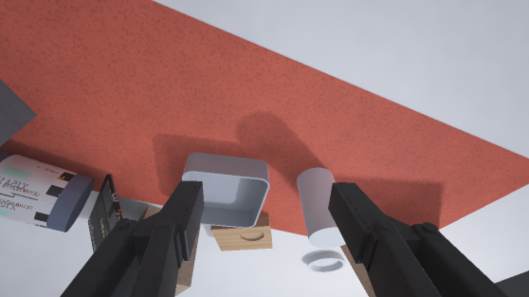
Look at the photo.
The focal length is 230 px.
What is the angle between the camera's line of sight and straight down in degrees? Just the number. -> 43
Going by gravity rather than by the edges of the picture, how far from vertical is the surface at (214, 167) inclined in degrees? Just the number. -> 0
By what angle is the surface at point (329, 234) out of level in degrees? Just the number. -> 0
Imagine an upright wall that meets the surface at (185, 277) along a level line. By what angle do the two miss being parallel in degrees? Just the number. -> 0
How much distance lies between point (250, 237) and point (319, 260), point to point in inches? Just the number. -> 5
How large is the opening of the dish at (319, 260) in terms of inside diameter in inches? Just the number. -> 2
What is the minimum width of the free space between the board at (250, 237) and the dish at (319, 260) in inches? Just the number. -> 4
